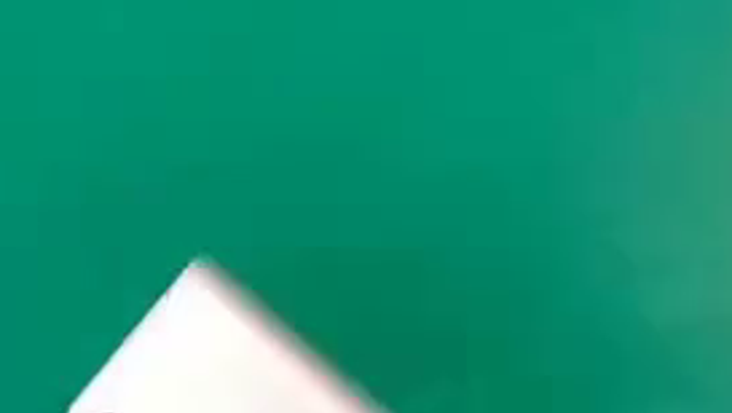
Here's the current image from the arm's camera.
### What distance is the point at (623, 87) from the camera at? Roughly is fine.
around 6 in

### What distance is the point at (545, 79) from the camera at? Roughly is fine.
around 6 in

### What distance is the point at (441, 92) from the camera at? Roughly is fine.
around 6 in

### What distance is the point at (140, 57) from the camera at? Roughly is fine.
around 6 in

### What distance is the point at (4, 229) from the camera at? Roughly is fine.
around 6 in

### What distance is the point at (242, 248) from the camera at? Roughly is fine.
around 6 in

